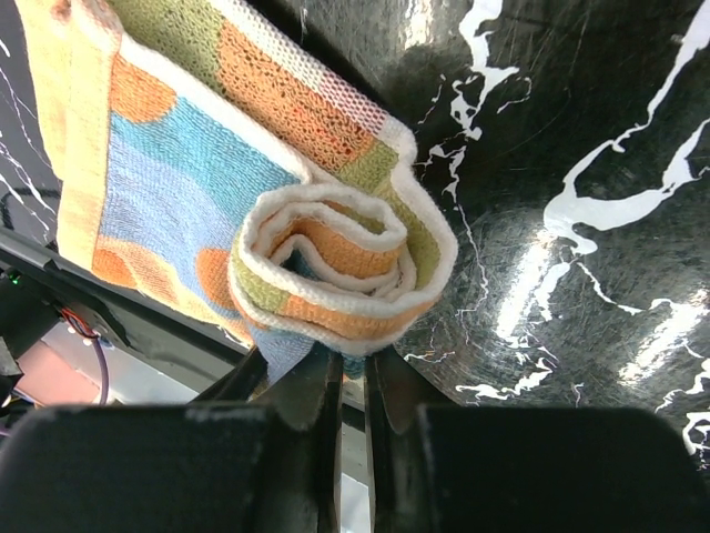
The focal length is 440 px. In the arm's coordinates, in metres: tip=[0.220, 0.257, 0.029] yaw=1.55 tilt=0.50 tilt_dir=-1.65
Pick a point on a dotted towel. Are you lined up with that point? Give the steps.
Dotted towel: at (168, 167)
Spot straight below the gripper: (382, 285)
Gap right in the picture ~ -0.068 m
Gap up in the picture ~ 0.044 m
Picture right, in the arm's axes = (cos(yaw), sin(yaw)) = (cos(1.55), sin(1.55)) = (0.021, 1.000)
Picture up, in the arm's axes = (-sin(yaw), cos(yaw)) = (-1.000, 0.021)
Move = gap right * picture right + gap up * picture up = -0.068 * (0.021, 1.000) + 0.044 * (-1.000, 0.021) = (-0.045, -0.067) m
Goal = tip + move = (0.220, 0.257) + (-0.045, -0.067) = (0.175, 0.190) m
Length of the move = sqrt((-0.045)**2 + (-0.067)**2) = 0.081 m
Lined up (within 0.02 m)? 0.081 >= 0.02, so no
